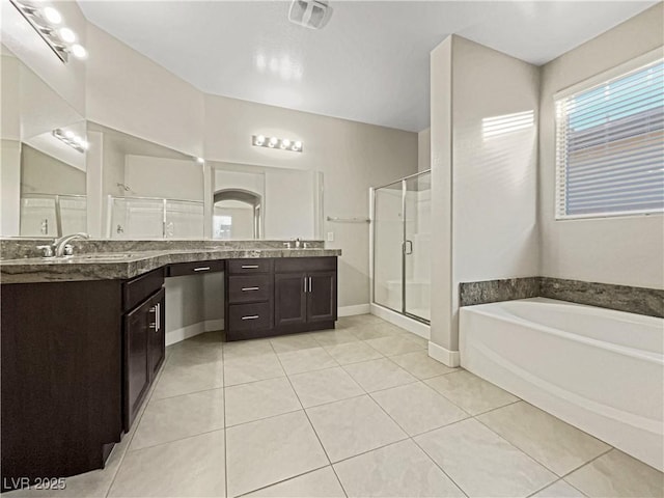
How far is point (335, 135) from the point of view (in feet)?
11.8

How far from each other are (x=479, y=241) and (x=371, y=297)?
182 cm

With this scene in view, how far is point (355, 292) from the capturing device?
12.2 ft

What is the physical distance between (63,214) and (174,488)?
1748 mm

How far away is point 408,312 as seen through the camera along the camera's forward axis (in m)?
3.24

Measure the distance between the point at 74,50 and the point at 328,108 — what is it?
7.35 ft

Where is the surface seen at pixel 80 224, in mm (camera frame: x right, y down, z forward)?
(-1744, -169, 1947)

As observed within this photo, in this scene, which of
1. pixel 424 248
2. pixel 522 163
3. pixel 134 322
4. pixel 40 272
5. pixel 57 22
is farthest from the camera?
pixel 424 248

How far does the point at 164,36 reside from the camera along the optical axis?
219 cm

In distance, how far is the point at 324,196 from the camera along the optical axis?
3545mm

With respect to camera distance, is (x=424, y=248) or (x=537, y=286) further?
(x=424, y=248)

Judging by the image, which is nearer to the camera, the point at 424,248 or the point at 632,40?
the point at 632,40

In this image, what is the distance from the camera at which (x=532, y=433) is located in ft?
4.66

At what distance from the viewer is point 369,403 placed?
66.0 inches

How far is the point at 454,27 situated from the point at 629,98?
1.34 metres

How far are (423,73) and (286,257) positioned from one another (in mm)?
2190

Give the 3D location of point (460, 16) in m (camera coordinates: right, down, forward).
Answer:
(0.89, -1.61, 1.94)

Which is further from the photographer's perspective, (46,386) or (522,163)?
(522,163)

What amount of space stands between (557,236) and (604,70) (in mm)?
1277

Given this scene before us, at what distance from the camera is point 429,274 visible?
3129mm

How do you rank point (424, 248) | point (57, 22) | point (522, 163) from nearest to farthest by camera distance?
point (57, 22) < point (522, 163) < point (424, 248)

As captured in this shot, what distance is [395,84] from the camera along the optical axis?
283cm

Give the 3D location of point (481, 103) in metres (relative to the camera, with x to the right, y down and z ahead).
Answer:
(1.20, -1.17, 2.25)
